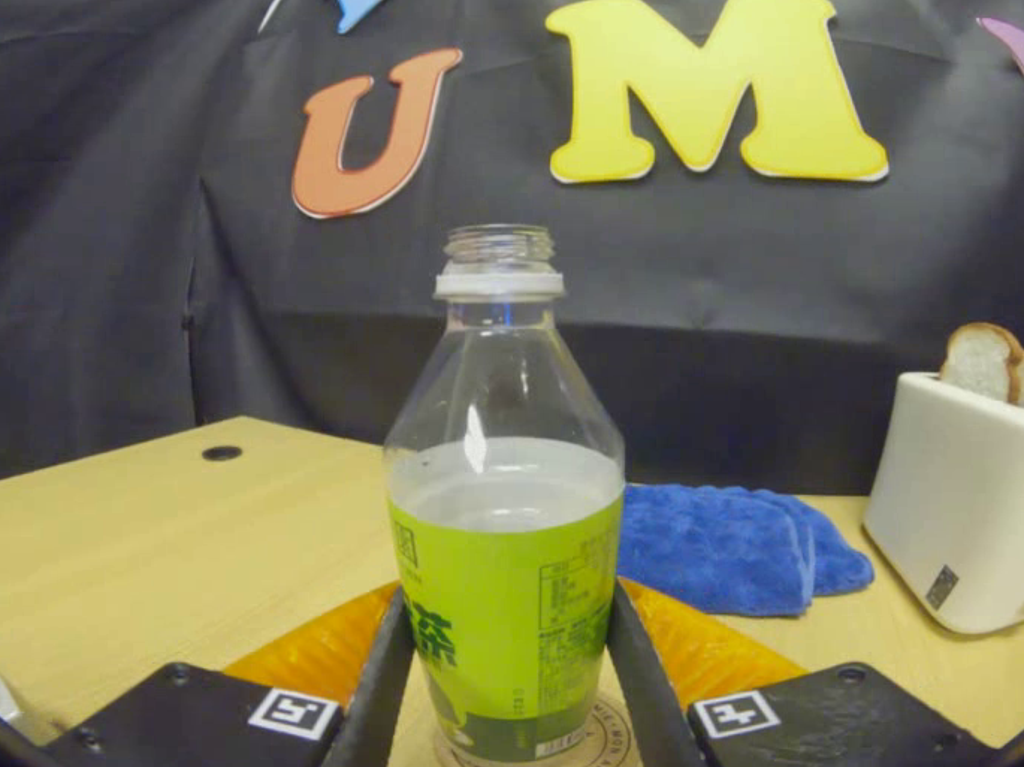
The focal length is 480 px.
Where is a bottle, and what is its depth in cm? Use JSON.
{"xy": [503, 441], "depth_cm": 10.2}
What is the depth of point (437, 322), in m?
0.567
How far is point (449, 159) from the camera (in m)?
0.546
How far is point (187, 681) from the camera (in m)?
0.057
